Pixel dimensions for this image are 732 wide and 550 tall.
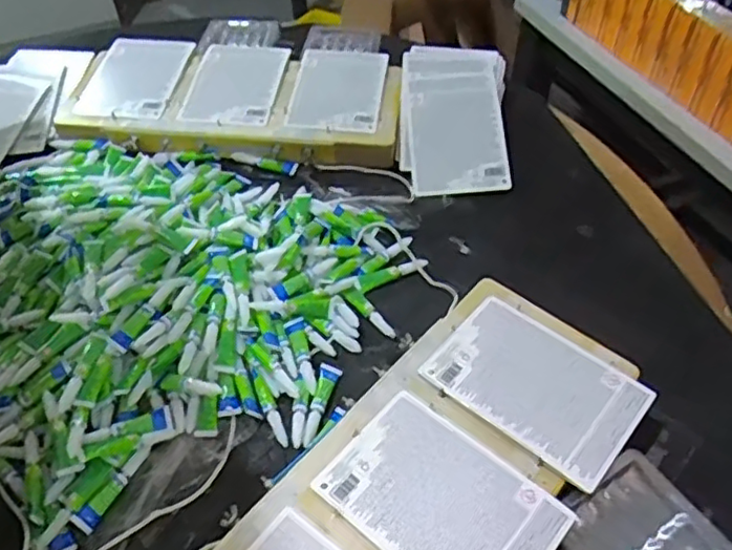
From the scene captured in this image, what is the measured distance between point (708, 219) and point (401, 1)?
3.211 ft

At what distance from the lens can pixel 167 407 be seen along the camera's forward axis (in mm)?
591

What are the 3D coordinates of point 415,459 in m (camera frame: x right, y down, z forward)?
(0.040, 0.147, 0.529)

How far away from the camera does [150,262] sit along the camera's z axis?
2.131 feet

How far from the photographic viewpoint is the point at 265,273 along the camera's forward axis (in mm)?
665

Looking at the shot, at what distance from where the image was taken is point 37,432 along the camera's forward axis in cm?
56.8

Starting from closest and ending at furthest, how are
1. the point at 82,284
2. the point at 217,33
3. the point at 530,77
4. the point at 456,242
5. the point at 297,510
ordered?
the point at 297,510 → the point at 82,284 → the point at 456,242 → the point at 217,33 → the point at 530,77

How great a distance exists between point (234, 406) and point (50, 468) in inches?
6.11

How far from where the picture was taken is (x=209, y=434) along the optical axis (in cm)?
58.1

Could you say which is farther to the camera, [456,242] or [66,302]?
[456,242]

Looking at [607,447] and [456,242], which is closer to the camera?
[607,447]

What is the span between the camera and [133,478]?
1.838 feet

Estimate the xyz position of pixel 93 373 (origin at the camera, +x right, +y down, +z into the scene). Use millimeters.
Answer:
(-242, 87, 588)

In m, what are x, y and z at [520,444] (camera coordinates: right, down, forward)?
(0.124, 0.136, 0.532)

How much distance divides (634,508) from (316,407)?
275mm

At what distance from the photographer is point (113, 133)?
82.5 centimetres

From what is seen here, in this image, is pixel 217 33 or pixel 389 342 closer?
pixel 389 342

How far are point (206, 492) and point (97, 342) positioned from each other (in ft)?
0.564

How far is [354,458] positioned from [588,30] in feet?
2.527

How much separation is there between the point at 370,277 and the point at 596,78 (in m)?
0.551

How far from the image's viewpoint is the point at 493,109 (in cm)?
81.7

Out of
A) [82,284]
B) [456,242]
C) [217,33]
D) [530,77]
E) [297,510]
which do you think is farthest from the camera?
[530,77]

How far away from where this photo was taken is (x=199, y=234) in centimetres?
67.3
